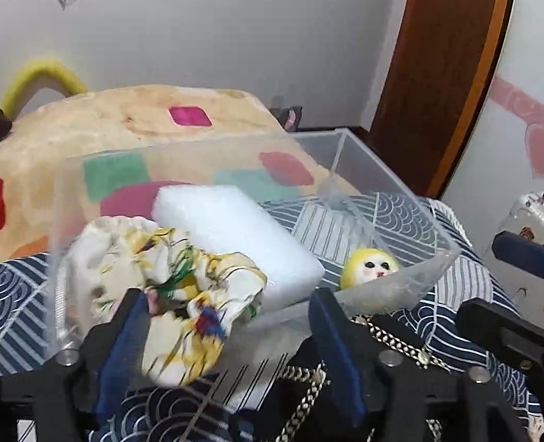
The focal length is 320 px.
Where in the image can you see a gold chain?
(299, 417)

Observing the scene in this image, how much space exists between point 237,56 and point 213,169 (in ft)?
4.832

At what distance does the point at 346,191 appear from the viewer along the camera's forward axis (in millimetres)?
314

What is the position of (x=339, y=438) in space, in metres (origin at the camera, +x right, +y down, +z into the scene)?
(0.035, 0.103, 0.126)

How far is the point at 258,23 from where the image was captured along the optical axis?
1421 millimetres

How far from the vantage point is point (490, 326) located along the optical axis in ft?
0.333

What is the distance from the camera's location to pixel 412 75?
1862mm

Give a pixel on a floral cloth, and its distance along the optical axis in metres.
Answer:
[173, 289], 0.143 metres

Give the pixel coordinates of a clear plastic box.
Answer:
(413,278)

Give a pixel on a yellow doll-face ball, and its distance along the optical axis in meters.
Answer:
[369, 271], 0.224 meters

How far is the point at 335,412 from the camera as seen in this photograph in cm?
14.1

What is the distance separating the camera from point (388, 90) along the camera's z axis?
207.3 centimetres

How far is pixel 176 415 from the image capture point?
0.164m

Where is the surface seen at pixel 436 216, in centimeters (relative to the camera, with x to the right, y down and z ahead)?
(19.5, -0.5, 34.6)

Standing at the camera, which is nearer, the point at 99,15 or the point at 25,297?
the point at 25,297

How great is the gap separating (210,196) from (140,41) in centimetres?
132.1

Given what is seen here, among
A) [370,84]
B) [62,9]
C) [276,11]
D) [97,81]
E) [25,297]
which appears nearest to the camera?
[25,297]

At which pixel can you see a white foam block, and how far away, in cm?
[235,242], 20.6 cm

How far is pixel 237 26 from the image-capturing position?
4.535 feet

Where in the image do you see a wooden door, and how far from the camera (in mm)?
(450,32), 1510 mm

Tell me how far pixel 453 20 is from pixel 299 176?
1.987m

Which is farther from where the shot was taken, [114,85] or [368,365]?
[114,85]

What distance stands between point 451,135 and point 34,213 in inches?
81.37
